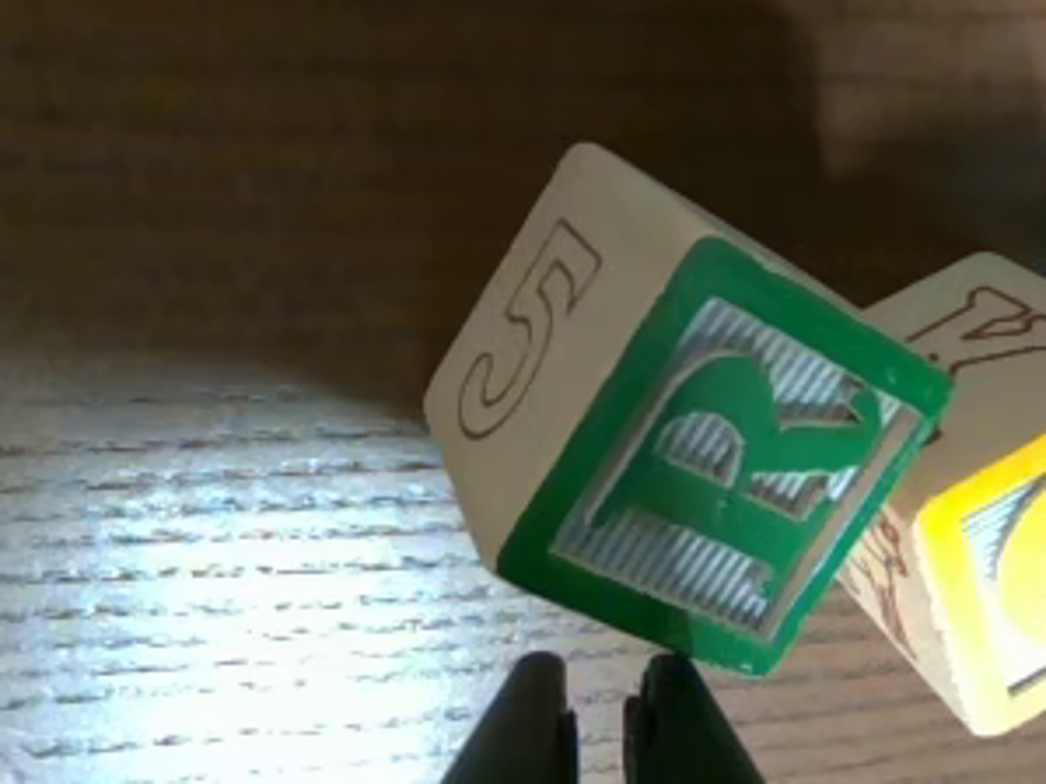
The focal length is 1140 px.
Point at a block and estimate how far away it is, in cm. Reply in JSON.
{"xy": [673, 404], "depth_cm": 8.2}
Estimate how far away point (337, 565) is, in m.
0.11
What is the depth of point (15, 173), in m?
0.09
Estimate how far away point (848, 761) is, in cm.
14.4
